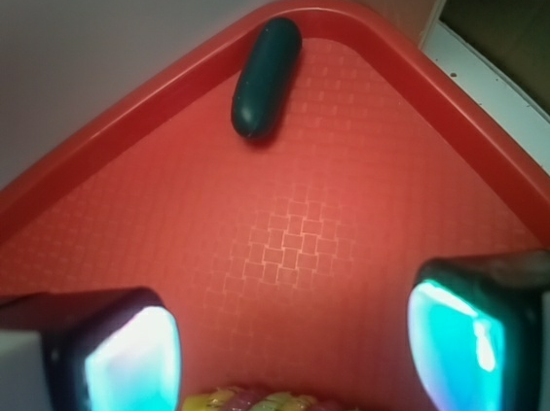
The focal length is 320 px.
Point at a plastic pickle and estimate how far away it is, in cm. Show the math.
Location: (266, 76)
Opposite edges: (243, 69), (290, 87)
Size in the image = sqrt((290 - 243)^2 + (87 - 69)^2) = 50 px
Actual size ≈ 2.6 cm
Distance = focal length * actual size / size in the image = 320 * 2.6 / 50 = 16.6 cm
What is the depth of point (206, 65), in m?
0.176
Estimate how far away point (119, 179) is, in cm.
17.4
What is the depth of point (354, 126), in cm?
17.1
